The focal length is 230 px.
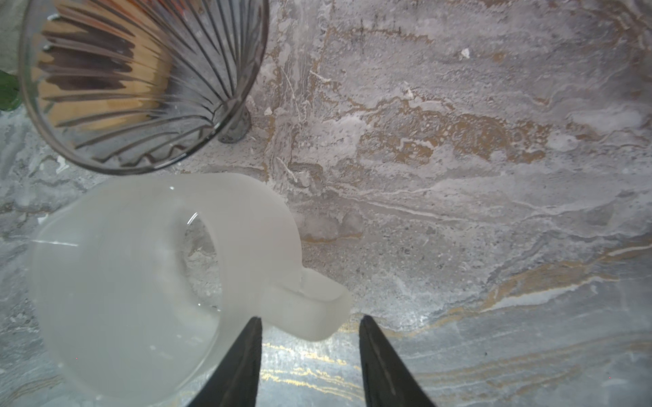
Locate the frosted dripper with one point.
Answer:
(123, 264)

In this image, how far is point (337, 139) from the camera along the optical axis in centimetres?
16.3

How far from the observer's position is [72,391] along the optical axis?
17.3 cm

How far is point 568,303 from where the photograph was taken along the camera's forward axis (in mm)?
138

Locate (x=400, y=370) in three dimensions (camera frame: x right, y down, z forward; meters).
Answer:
(0.026, 0.046, 0.065)

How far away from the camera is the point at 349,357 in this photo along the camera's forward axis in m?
0.151

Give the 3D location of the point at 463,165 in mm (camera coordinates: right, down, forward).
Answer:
(101, -21, 151)

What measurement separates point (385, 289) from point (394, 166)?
0.255 ft

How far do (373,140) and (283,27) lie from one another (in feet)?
0.354

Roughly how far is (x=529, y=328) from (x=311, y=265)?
13.9 cm

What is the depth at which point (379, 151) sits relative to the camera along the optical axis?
159mm

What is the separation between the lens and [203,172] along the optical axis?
0.172 metres

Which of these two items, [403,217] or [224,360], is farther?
[403,217]

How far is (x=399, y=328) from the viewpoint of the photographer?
0.487 feet

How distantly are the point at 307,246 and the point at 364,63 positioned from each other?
13.0 cm

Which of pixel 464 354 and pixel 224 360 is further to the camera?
pixel 464 354

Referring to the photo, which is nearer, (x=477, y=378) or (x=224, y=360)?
(x=224, y=360)

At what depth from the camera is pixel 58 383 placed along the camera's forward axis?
6.90 inches
